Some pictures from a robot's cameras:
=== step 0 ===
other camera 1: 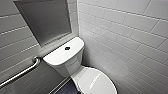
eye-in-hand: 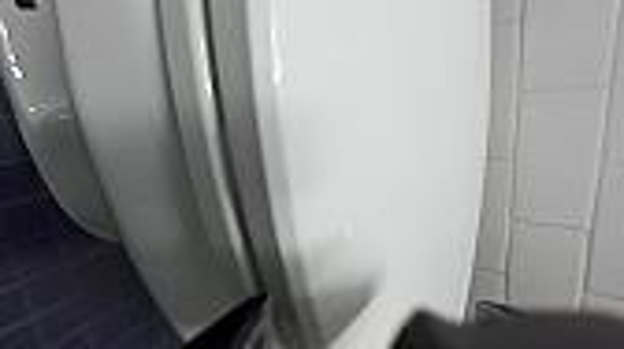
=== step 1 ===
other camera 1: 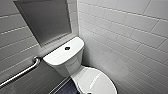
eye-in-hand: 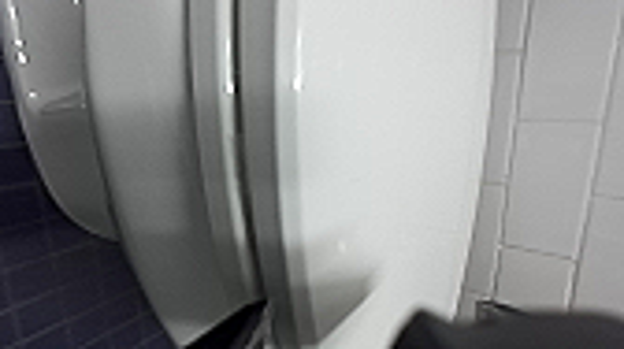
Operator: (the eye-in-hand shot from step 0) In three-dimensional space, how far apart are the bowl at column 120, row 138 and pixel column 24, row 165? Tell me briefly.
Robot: My estimate is 0.408 m.
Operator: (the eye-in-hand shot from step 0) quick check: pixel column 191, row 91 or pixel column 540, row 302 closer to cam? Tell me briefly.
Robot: Pixel column 191, row 91 is the nearer one.
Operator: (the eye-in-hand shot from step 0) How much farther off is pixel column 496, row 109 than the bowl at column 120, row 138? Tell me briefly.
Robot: 0.290 m more distance.
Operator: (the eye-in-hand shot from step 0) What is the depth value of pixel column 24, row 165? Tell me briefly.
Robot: Close to 0.418 m.
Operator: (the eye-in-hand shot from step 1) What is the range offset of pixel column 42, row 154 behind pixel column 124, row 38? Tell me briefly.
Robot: I'd say 0.288 m.
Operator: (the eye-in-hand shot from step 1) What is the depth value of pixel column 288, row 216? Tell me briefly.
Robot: Roughly 0.108 m.
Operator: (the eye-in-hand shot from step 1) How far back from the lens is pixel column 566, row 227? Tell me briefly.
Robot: Depth: 0.397 m.
